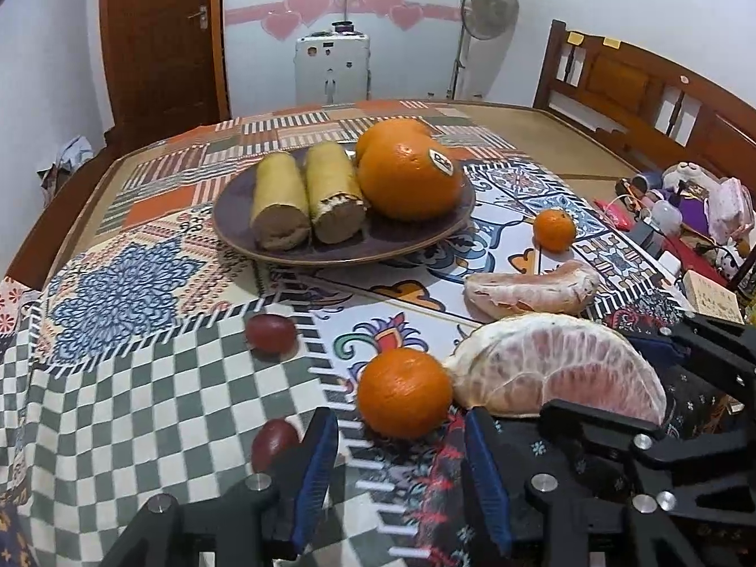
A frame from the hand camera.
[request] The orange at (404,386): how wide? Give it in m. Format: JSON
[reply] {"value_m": 0.04}
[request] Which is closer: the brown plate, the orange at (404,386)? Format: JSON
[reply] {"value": "orange"}
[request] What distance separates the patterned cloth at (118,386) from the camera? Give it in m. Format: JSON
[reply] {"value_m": 0.14}
